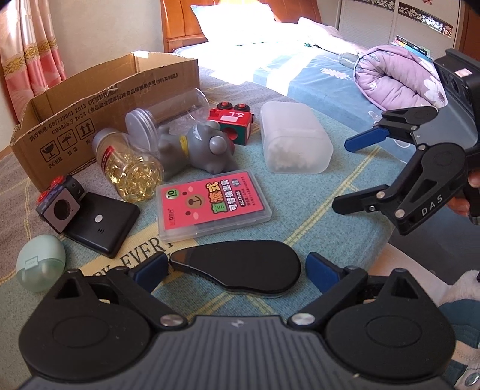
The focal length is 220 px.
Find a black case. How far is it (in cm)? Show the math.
Position in the image: (240, 266)
Endpoints: (235, 240), (235, 292)
Size in pixels = 292 - 240 = 52 px
True size ≈ 3.5 cm
Depth = focal length * true size / size in pixels = 220 * 3.5 / 52 = 14.8 cm
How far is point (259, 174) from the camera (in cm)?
21.6
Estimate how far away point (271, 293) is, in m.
0.13
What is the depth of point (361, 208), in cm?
16.4
